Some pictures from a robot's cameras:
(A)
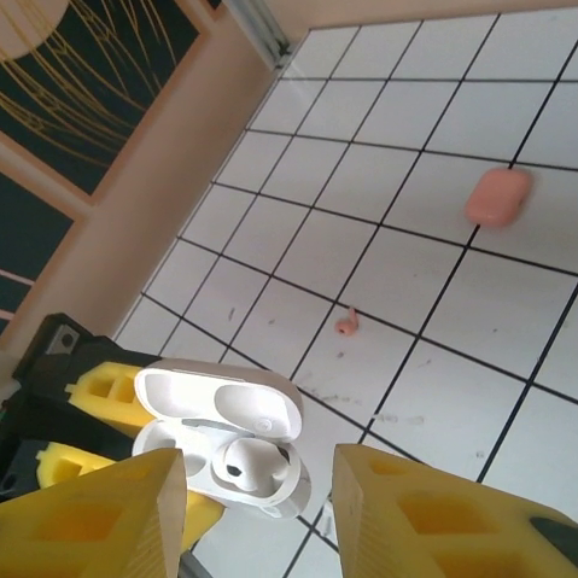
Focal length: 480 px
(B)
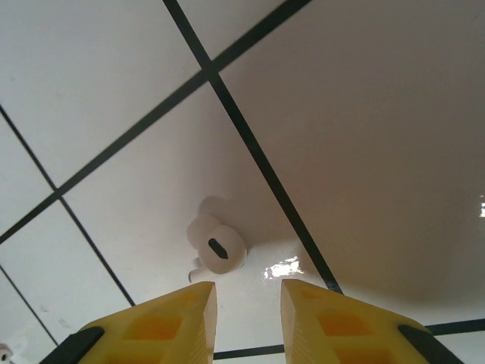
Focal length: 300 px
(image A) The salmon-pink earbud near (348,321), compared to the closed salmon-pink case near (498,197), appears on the left side in the image.
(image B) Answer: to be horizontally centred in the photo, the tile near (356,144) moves left.
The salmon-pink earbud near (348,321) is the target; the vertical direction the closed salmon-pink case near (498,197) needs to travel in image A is down.
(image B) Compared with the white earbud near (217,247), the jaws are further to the right in the image.
